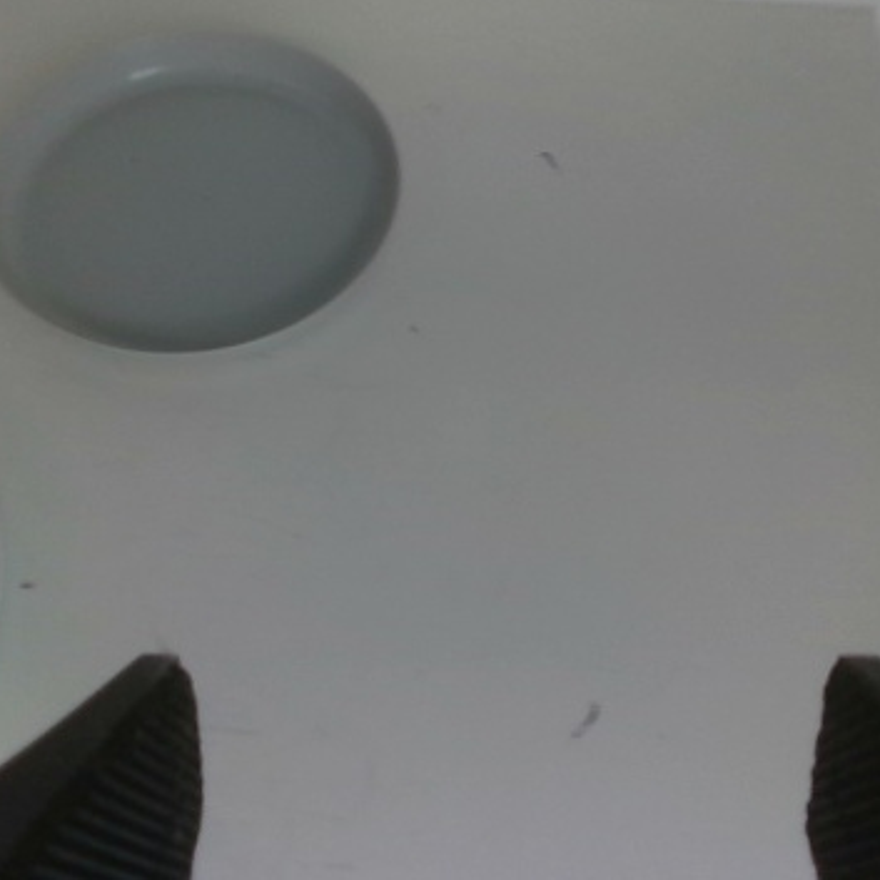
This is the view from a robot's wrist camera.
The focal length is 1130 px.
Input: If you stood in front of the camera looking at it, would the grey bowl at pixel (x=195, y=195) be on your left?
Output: no
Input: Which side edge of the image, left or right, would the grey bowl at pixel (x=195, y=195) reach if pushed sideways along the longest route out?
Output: right
